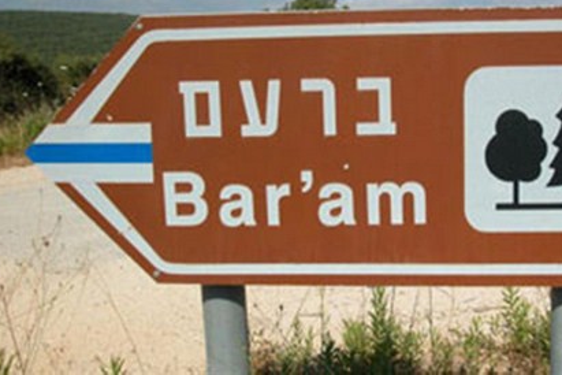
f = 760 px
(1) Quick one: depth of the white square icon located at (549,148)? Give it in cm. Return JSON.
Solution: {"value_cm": 139.5}
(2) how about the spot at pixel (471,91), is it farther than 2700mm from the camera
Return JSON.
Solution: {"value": false}
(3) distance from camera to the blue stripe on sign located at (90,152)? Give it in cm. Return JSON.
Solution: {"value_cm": 148.1}
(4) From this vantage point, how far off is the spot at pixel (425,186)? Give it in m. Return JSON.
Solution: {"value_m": 1.433}
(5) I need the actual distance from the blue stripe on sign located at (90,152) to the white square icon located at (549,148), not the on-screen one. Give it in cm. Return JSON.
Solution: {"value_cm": 87.2}
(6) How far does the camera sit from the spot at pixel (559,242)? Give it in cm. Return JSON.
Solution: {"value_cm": 141.4}
